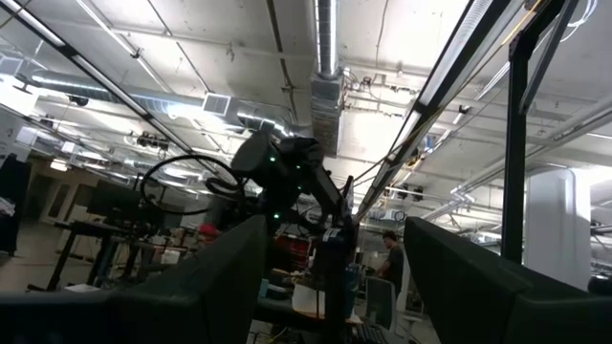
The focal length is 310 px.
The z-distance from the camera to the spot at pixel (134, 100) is 11.2 feet.
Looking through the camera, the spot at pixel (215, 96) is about 10.8 feet away.
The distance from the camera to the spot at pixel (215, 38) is 8.9 feet.
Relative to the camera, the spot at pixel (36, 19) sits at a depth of 9.1 feet.
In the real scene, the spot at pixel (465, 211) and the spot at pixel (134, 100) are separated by 15.2 feet, point to point.
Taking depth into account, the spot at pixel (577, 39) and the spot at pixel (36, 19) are 14.0 feet apart.
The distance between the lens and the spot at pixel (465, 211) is 15.0 feet.
